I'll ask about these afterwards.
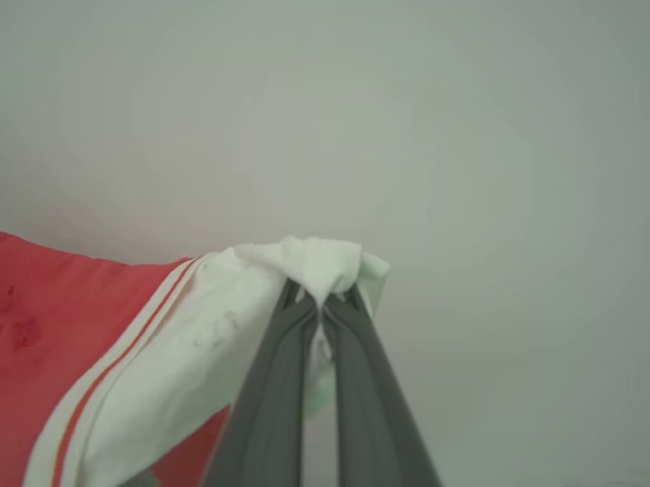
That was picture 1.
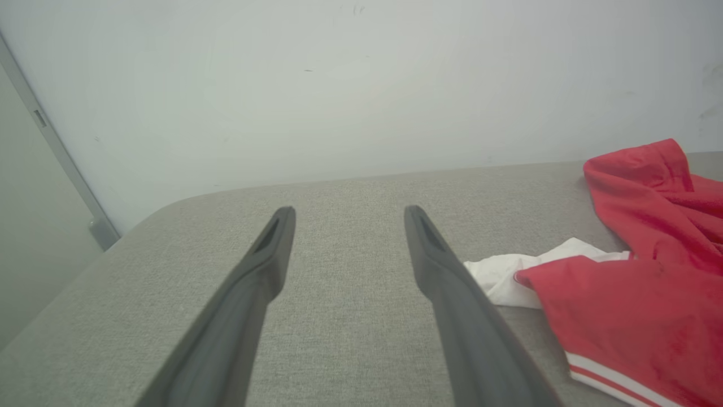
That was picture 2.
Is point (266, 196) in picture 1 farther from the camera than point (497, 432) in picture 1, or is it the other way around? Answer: Point (497, 432) in picture 1.
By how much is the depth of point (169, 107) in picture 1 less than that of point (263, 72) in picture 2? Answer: 26.8 centimetres.
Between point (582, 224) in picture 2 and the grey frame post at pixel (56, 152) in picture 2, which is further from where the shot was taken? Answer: The grey frame post at pixel (56, 152) in picture 2.
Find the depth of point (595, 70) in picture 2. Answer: About 52.8 centimetres.
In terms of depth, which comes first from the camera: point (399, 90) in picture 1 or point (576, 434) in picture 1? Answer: Point (399, 90) in picture 1.
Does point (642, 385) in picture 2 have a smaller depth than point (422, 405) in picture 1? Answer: Yes.
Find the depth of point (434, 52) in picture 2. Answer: About 52.4 centimetres.
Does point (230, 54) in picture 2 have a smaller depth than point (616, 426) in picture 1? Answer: No.
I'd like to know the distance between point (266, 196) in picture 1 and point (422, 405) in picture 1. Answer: About 26.4 centimetres.
